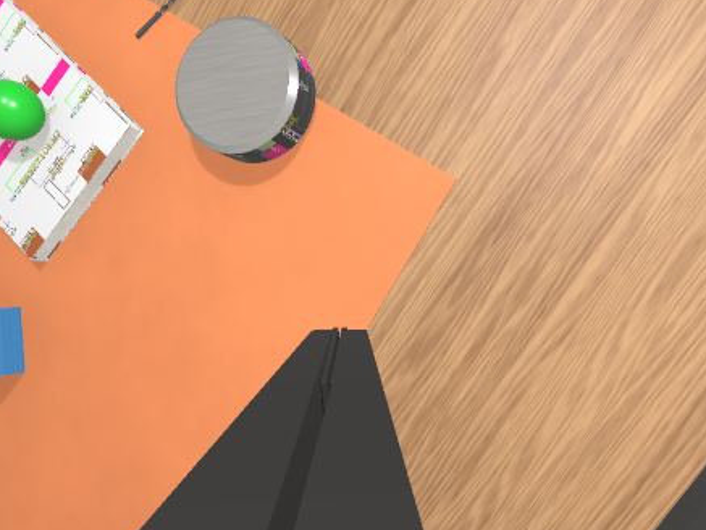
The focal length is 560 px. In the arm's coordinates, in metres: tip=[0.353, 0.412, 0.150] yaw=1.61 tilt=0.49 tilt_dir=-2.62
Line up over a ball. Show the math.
Ball: at (8, 110)
Going straight down, the gripper lands at: (463, 313)
Error right in the picture ≈ -0.291 m
Error up in the picture ≈ 0.135 m
Picture right, in the arm's axes = (cos(yaw), sin(yaw)) = (cos(1.61), sin(1.61)) = (-0.039, 0.999)
Picture up, in the arm's axes = (-sin(yaw), cos(yaw)) = (-0.999, -0.039)
Move = error right × picture right + error up × picture up = -0.291 × (-0.039, 0.999) + 0.135 × (-0.999, -0.039) = (-0.124, -0.296) m
New position = tip + move = (0.353, 0.412) + (-0.124, -0.296) = (0.229, 0.116) m
Length of the move = √((-0.124)² + (-0.296)²) = 0.321 m
Lined up already (within 0.02 m)? 0.321 ≥ 0.02, so no
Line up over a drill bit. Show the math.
Drill bit: at (162, 10)
Going straight down, the gripper lands at: (463, 313)
Error right in the picture ≈ -0.210 m
Error up in the picture ≈ 0.211 m
Picture right, in the arm's axes = (cos(yaw), sin(yaw)) = (cos(1.61), sin(1.61)) = (-0.039, 0.999)
Picture up, in the arm's axes = (-sin(yaw), cos(yaw)) = (-0.999, -0.039)
Move = error right × picture right + error up × picture up = -0.210 × (-0.039, 0.999) + 0.211 × (-0.999, -0.039) = (-0.203, -0.218) m
New position = tip + move = (0.353, 0.412) + (-0.203, -0.218) = (0.150, 0.194) m
Length of the move = √((-0.203)² + (-0.218)²) = 0.298 m
Lined up already (within 0.02 m)? 0.298 ≥ 0.02, so no
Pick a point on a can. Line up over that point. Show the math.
Can: at (244, 91)
Going straight down, the gripper lands at: (463, 313)
Error right in the picture ≈ -0.128 m
Error up in the picture ≈ 0.137 m
Picture right, in the arm's axes = (cos(yaw), sin(yaw)) = (cos(1.61), sin(1.61)) = (-0.039, 0.999)
Picture up, in the arm's axes = (-sin(yaw), cos(yaw)) = (-0.999, -0.039)
Move = error right × picture right + error up × picture up = -0.128 × (-0.039, 0.999) + 0.137 × (-0.999, -0.039) = (-0.132, -0.133) m
New position = tip + move = (0.353, 0.412) + (-0.132, -0.133) = (0.221, 0.279) m
Length of the move = √((-0.132)² + (-0.133)²) = 0.187 m
Lined up already (within 0.02 m)? 0.187 ≥ 0.02, so no
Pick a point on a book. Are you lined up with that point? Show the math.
Book: at (70, 136)
Going straight down, the gripper lands at: (463, 313)
Error right in the picture ≈ -0.275 m
Error up in the picture ≈ 0.126 m
Picture right, in the arm's axes = (cos(yaw), sin(yaw)) = (cos(1.61), sin(1.61)) = (-0.039, 0.999)
Picture up, in the arm's axes = (-sin(yaw), cos(yaw)) = (-0.999, -0.039)
Move = error right × picture right + error up × picture up = -0.275 × (-0.039, 0.999) + 0.126 × (-0.999, -0.039) = (-0.115, -0.280) m
New position = tip + move = (0.353, 0.412) + (-0.115, -0.280) = (0.238, 0.132) m
Length of the move = √((-0.115)² + (-0.280)²) = 0.303 m
Lined up (within 0.02 m)? 0.303 ≥ 0.02, so no
